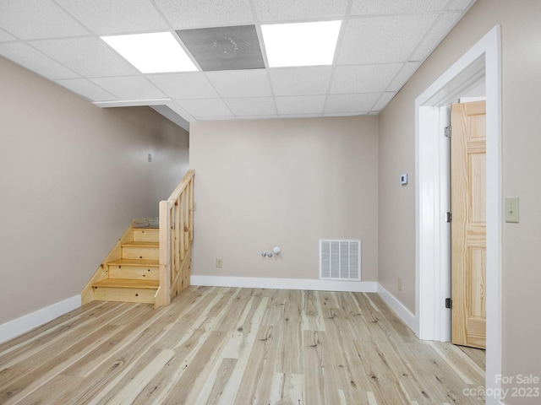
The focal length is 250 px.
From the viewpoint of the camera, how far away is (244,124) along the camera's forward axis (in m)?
3.52

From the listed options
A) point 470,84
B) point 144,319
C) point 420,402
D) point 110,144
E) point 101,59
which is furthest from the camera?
point 110,144

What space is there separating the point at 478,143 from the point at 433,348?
1.64 metres

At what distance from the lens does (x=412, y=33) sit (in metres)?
1.71

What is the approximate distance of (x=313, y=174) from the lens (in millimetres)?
3416

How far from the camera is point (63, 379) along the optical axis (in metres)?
1.57

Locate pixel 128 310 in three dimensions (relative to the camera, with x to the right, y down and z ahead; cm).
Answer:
(-152, 115, 266)

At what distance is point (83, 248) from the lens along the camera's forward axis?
280 centimetres

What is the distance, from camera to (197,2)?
4.87 feet

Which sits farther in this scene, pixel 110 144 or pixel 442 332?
pixel 110 144

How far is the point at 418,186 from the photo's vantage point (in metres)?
2.09

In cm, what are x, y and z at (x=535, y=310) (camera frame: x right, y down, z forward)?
(113, 46, 106)

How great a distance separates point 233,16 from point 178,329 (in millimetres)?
2488

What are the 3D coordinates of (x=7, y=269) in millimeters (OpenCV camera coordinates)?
(-2176, 555, 2055)

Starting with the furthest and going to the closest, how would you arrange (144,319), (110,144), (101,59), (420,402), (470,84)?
(110,144) → (144,319) → (101,59) → (470,84) → (420,402)

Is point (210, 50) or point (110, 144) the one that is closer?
point (210, 50)

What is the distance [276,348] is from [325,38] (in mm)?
2345

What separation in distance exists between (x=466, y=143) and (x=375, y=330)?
1748mm

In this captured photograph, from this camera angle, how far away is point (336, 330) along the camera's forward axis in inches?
87.9

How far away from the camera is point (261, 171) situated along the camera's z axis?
137 inches

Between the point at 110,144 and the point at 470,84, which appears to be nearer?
the point at 470,84

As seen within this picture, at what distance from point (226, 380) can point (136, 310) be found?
1595mm

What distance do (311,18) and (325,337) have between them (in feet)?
7.84
